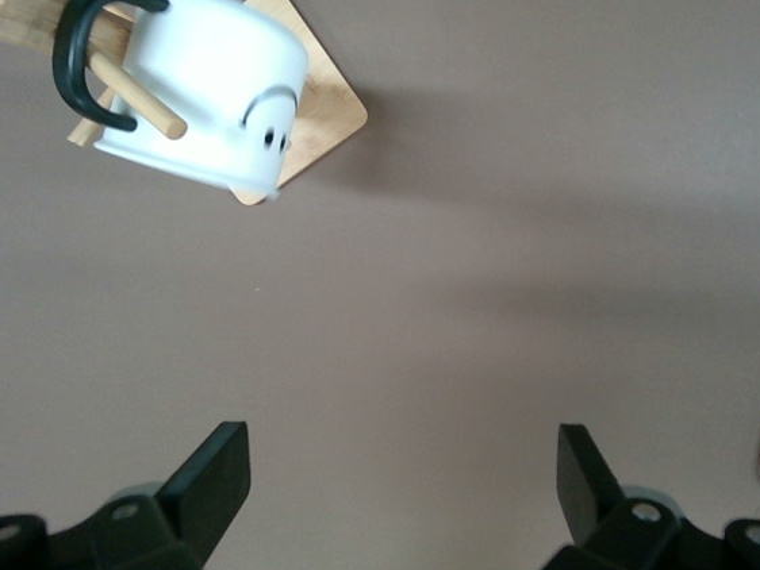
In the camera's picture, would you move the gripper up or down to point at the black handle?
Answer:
Nudge it up.
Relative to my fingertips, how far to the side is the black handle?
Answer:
For the black handle: 5.4 inches left.
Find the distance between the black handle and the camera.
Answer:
It's roughly 8.6 inches from the lens.
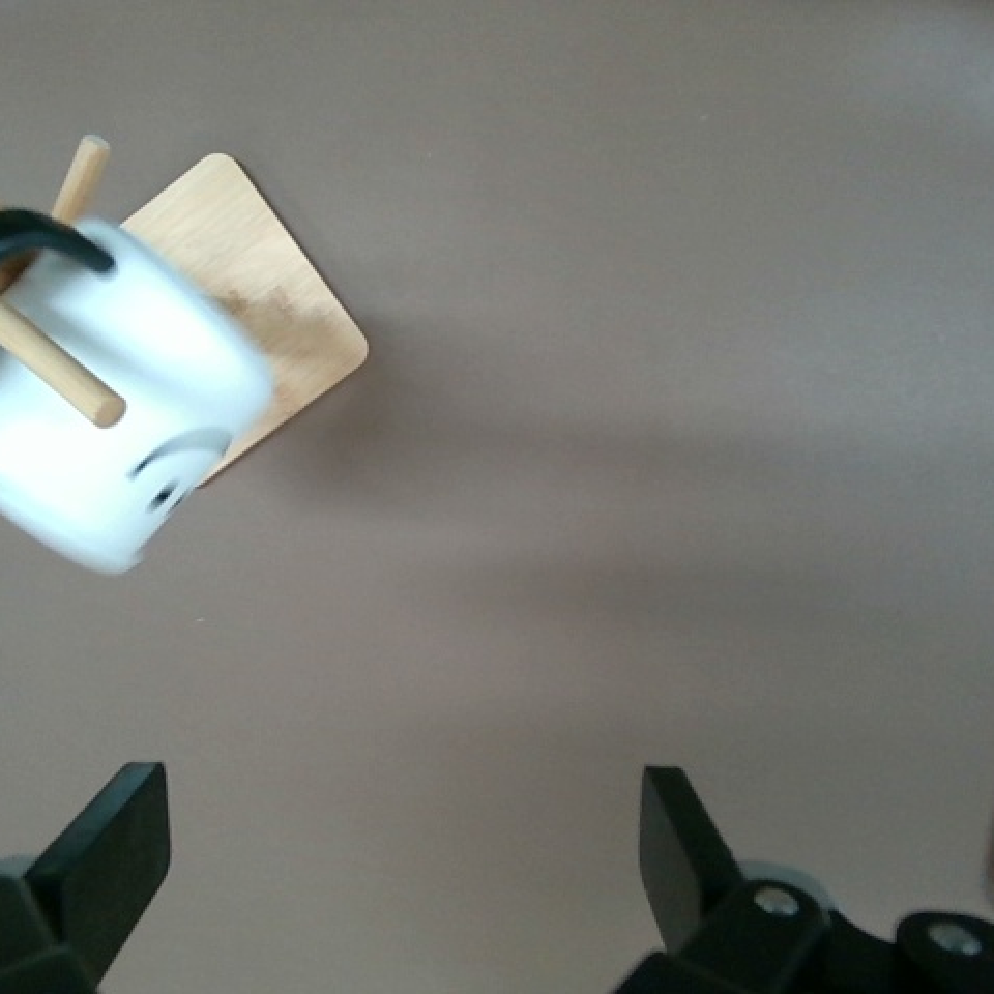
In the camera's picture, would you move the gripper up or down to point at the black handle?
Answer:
Nudge it up.
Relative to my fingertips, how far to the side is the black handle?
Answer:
For the black handle: 4.4 inches left.
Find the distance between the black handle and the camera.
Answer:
It's roughly 8.3 inches from the lens.
